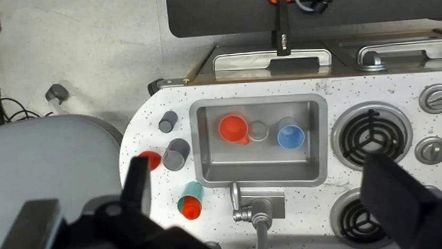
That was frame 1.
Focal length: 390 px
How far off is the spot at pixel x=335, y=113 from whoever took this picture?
73.1 cm
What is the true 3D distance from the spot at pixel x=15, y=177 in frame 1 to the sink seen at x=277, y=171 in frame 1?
68.3 cm
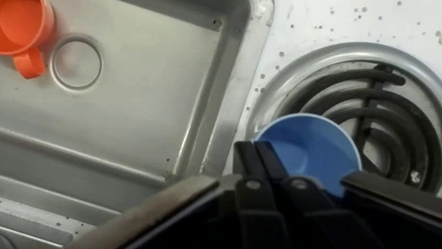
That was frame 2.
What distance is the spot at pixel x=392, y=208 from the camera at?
11.6 cm
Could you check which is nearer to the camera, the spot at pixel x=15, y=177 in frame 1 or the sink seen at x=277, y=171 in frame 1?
The sink seen at x=277, y=171 in frame 1
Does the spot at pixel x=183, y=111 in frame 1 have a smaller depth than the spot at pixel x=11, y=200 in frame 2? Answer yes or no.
No
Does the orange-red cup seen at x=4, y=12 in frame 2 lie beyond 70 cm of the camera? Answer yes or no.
No
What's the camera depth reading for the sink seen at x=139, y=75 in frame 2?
31.6 cm
